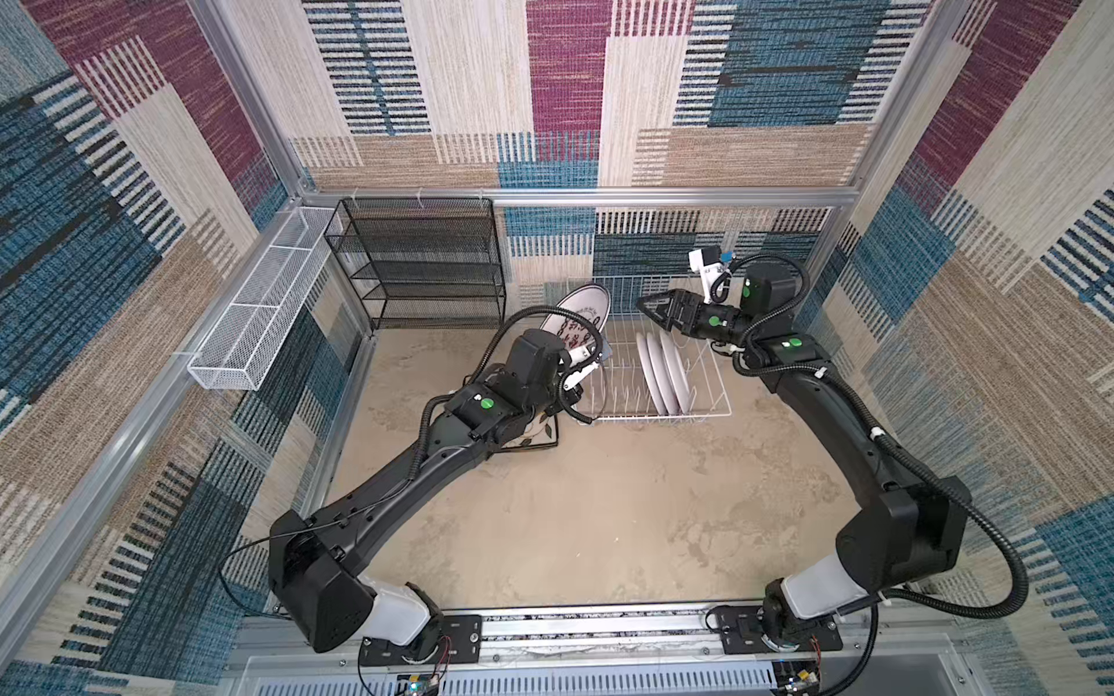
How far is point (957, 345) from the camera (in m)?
0.734
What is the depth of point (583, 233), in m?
1.067
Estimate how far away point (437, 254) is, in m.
1.109
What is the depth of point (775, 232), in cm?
106.8
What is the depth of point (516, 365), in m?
0.548
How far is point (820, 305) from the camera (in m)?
1.126
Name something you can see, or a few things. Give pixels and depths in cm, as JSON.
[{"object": "white round plate two", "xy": [652, 383], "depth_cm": 89.7}, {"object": "white round plate four", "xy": [673, 361], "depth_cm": 93.2}, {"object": "black wire shelf", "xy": [422, 263], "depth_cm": 112.1}, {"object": "white round plate three", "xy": [659, 364], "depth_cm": 92.0}]
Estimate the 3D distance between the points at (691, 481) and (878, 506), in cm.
51.5
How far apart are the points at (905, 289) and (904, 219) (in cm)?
13.2
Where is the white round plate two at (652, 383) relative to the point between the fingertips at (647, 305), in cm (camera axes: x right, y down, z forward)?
3.6, 14.2, 13.8
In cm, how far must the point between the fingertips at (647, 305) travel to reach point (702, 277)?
10.6
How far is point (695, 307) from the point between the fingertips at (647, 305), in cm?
11.0
